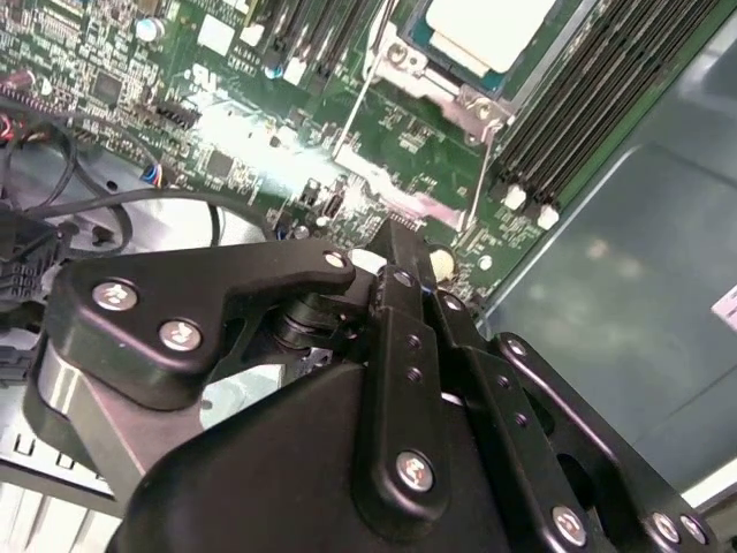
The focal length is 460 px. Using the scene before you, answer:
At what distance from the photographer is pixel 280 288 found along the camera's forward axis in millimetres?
96

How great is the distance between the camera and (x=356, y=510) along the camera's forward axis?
6.1 centimetres

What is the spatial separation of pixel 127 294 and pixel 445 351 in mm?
69

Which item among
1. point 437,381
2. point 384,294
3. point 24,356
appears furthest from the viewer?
point 24,356

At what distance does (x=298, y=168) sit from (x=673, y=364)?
0.245m

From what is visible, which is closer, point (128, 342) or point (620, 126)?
point (128, 342)

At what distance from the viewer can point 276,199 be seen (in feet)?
0.783

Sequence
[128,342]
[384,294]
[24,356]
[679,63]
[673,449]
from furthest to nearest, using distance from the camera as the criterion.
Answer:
[673,449]
[679,63]
[24,356]
[384,294]
[128,342]

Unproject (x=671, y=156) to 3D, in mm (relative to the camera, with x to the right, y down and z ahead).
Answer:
(129, -50, 191)

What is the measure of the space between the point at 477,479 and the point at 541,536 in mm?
15

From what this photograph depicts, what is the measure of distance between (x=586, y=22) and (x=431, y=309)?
15.9 centimetres

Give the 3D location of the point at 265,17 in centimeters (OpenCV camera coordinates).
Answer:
(-4.2, -10.6, 18.6)

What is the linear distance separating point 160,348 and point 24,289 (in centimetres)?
14.1

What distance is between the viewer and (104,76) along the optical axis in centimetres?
20.9

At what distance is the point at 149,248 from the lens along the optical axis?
10.58 inches

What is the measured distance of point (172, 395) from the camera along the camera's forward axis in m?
0.067

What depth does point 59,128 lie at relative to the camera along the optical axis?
208mm

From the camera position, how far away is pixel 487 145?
0.222 meters

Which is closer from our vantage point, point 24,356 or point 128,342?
point 128,342

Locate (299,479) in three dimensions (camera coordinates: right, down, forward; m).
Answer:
(-0.009, 0.028, 0.061)

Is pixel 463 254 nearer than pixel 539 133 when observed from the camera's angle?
No

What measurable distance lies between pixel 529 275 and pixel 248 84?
6.77 inches

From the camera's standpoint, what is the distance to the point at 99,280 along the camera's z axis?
0.071m
